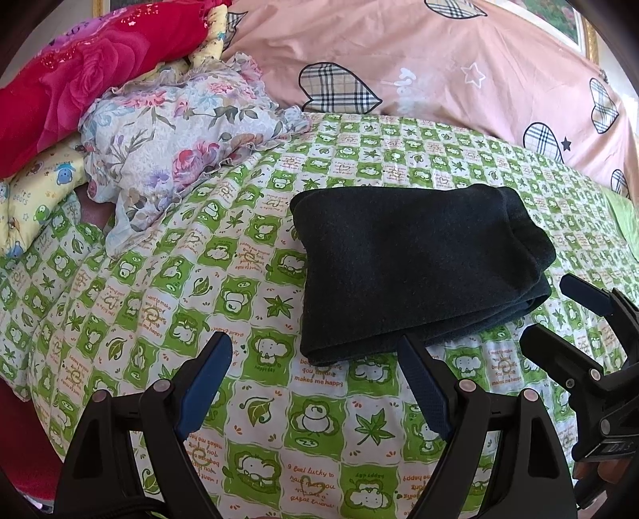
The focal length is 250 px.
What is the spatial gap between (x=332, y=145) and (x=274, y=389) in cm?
38.2

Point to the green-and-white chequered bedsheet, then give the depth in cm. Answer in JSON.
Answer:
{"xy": [239, 279], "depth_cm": 22.7}

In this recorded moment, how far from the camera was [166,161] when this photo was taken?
0.281m

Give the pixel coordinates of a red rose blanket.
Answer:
[80, 80]

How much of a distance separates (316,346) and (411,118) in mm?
499

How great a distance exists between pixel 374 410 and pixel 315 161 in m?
0.341

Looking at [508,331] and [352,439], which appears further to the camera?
[508,331]

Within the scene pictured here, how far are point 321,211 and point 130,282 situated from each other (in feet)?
0.716

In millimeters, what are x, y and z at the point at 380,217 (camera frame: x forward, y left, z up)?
(190, -54, 41)

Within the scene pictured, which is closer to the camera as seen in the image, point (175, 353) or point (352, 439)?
point (352, 439)

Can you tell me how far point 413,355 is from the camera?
95 millimetres

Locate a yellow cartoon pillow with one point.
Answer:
(36,199)

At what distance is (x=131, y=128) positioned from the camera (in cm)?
22.9

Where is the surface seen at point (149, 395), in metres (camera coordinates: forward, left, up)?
(0.062, 0.056, -0.044)

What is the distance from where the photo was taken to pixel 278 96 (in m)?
0.474

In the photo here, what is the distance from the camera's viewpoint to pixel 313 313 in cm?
14.8

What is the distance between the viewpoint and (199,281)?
224mm

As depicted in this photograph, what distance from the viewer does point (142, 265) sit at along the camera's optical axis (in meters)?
0.234

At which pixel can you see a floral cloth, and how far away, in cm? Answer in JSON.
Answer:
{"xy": [179, 139], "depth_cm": 29.6}

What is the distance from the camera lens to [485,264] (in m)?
0.157
